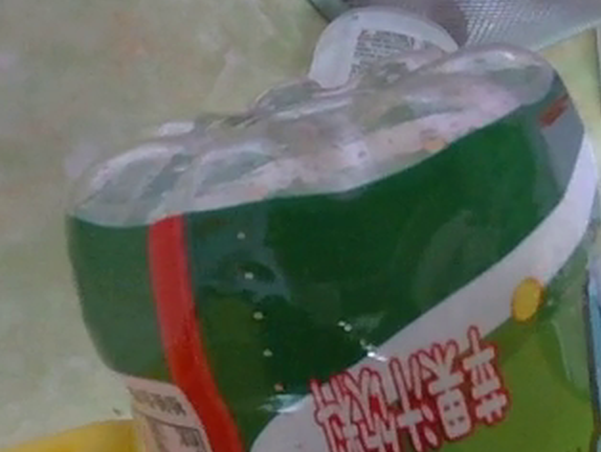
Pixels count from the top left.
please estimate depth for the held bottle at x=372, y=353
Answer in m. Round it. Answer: 0.08 m
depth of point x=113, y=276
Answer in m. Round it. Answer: 0.09 m
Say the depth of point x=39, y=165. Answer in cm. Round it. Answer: 28 cm
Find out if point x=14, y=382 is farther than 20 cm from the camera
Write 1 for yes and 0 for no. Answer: 1
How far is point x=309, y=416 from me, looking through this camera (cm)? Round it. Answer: 8 cm
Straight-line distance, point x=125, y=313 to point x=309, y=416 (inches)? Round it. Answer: 1 in
